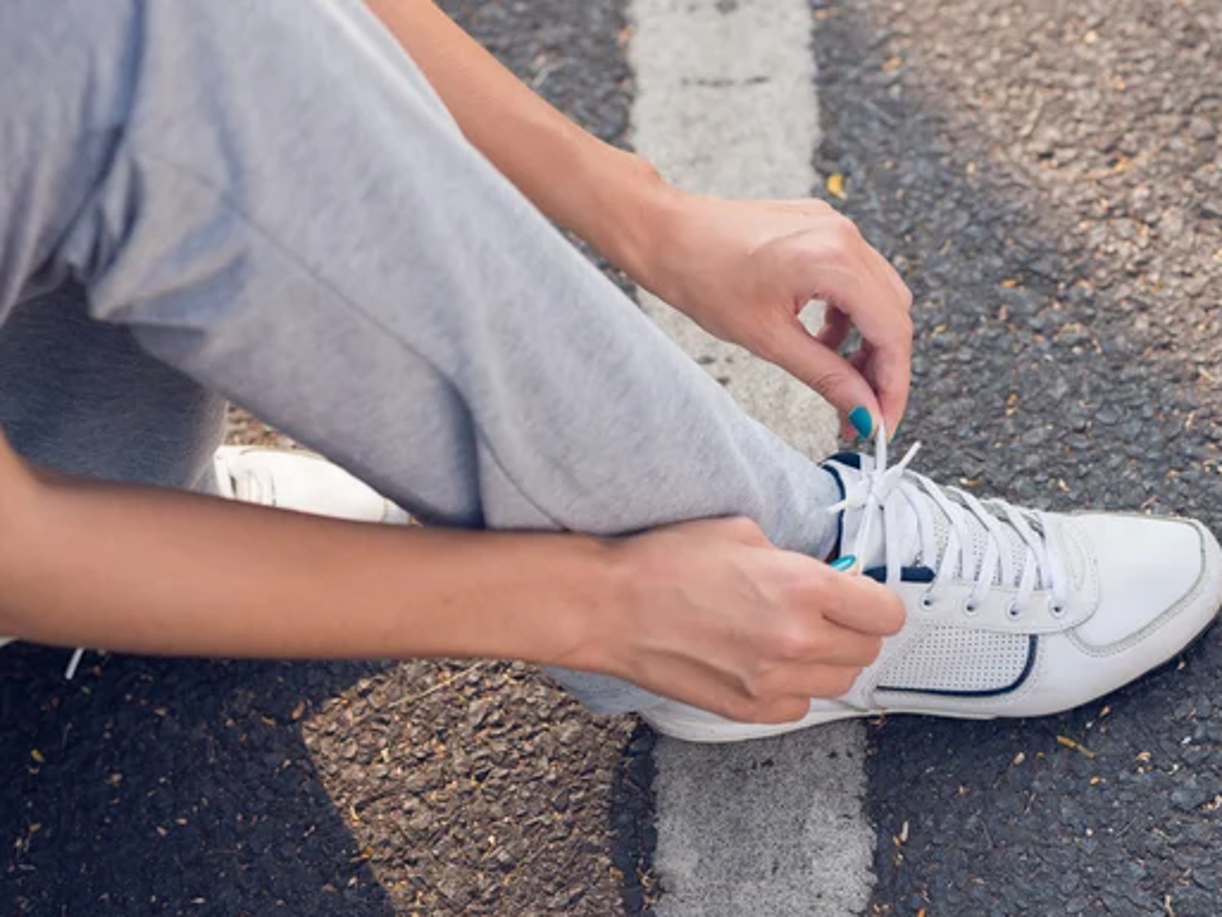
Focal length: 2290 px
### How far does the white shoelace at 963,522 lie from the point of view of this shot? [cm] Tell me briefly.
The depth is 100.2 cm.

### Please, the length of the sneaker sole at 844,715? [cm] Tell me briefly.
close to 25.2 cm

